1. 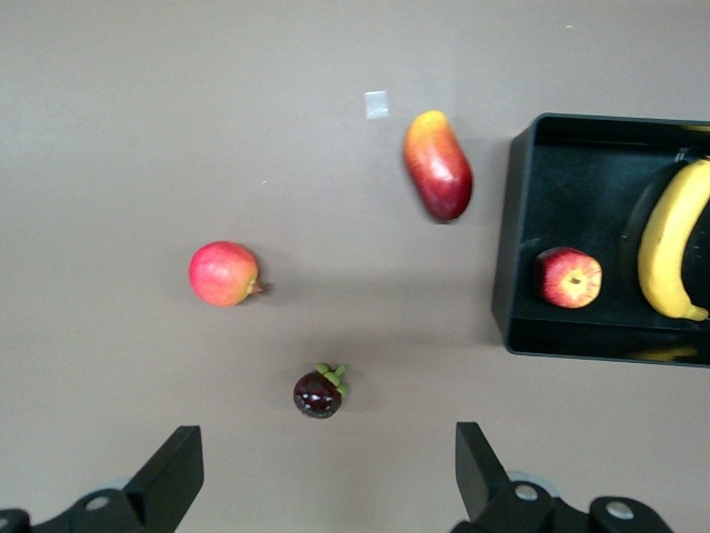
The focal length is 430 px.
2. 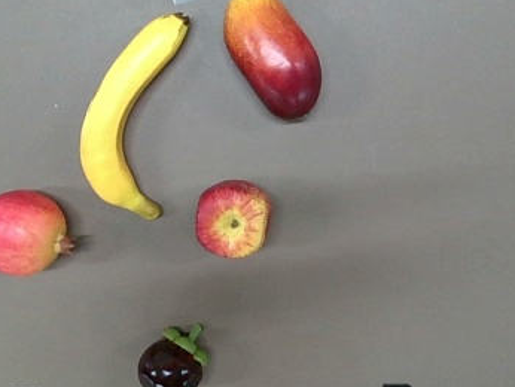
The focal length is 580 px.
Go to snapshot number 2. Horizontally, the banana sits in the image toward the left.
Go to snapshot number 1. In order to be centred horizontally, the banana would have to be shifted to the left.
